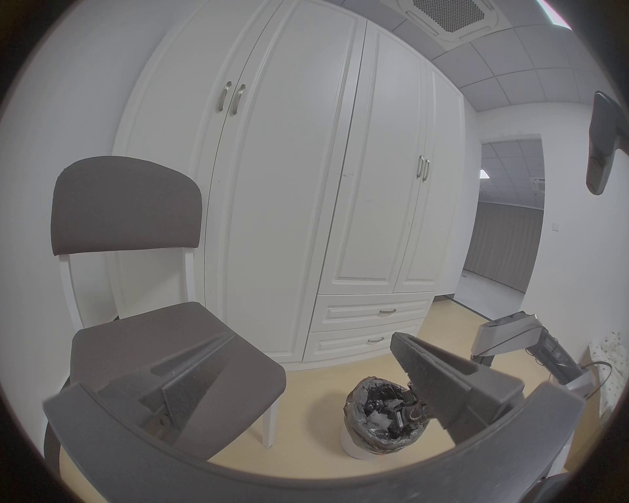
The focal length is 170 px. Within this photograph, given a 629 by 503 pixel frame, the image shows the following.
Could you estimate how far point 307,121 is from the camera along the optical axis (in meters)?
0.461

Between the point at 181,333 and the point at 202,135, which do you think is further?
the point at 202,135

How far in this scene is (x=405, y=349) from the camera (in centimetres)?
7.5

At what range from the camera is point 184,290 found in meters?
0.445

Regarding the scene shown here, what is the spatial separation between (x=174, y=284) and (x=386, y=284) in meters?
0.846

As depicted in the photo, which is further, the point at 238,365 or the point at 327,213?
the point at 327,213

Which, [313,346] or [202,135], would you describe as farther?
[313,346]

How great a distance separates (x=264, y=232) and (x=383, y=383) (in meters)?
0.652

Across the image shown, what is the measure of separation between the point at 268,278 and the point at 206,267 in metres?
0.208

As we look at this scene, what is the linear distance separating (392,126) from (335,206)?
1.406ft

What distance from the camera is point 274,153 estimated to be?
0.463 metres

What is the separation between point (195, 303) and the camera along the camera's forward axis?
41.9 centimetres

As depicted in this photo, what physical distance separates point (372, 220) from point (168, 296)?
31.17 inches

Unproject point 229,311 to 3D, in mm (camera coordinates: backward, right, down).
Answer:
(-547, -298, 212)

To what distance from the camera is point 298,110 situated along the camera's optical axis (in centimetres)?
44.3

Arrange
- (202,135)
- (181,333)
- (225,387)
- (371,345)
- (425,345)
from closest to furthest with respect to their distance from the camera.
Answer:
(425,345) < (225,387) < (181,333) < (202,135) < (371,345)

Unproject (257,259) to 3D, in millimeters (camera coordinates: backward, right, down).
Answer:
(-532, -180, 22)

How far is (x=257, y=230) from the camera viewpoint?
1.672 feet

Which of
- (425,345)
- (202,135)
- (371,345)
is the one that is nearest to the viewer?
(425,345)

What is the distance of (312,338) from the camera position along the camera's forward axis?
68.6 centimetres

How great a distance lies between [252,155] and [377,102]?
0.527 metres

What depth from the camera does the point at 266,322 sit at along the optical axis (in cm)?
60.0

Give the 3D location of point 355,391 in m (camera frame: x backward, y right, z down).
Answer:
(-0.436, 0.137, 0.444)
